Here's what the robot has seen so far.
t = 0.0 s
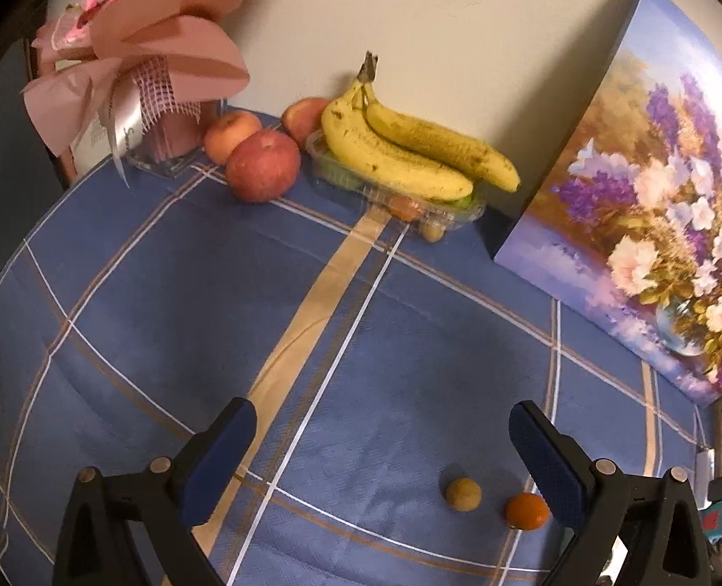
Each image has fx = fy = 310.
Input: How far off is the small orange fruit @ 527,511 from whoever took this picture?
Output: Roughly 0.156m.
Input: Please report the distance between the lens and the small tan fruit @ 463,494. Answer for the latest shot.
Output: Roughly 0.168m.
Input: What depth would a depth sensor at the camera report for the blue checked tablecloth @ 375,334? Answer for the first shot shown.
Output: Roughly 0.240m.
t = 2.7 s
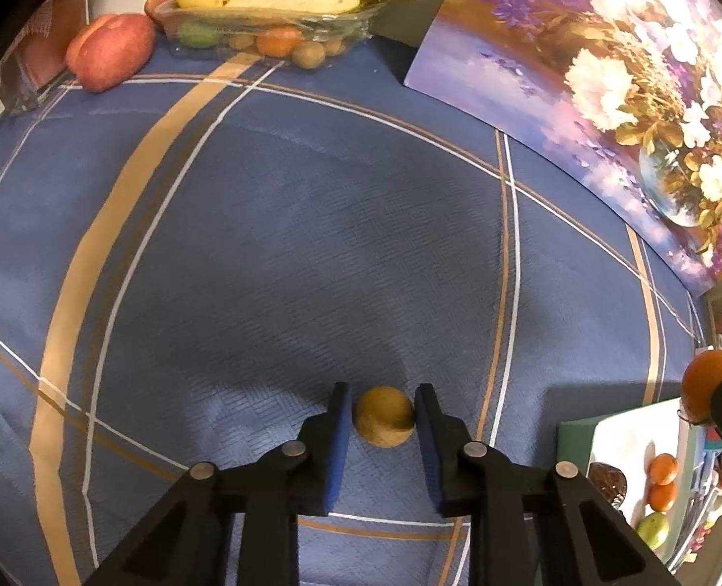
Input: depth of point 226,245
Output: Roughly 0.133m.
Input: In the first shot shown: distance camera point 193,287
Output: Roughly 0.230m.
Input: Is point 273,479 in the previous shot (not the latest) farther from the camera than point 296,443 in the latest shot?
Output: Yes.
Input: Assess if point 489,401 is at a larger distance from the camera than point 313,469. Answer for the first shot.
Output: Yes.
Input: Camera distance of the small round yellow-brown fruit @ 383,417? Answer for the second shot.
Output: Roughly 0.110m.
